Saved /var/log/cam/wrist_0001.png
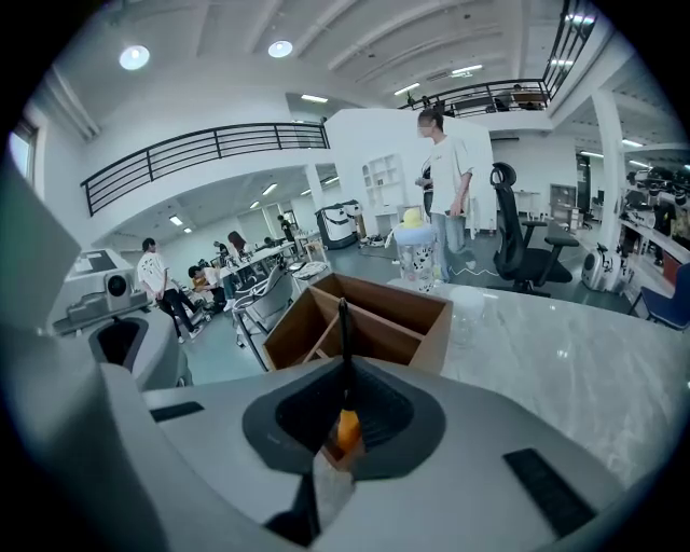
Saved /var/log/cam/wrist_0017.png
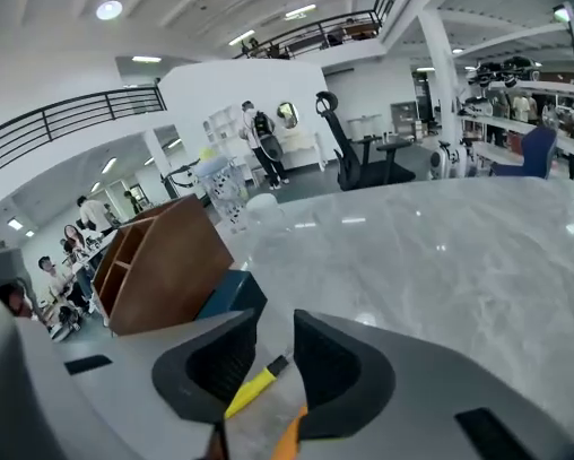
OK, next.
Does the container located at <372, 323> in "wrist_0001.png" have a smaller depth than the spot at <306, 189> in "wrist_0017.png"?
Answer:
Yes
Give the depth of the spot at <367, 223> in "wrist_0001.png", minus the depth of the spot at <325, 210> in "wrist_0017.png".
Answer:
3.72 meters
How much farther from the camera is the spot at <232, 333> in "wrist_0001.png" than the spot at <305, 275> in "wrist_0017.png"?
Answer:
1.57 meters
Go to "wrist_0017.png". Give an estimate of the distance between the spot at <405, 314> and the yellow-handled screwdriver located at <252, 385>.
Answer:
Roughly 0.19 meters
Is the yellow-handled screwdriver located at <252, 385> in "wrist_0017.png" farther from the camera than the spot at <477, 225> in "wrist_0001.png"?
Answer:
No
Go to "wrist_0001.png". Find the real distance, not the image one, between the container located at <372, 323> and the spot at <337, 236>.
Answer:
Roughly 3.73 meters
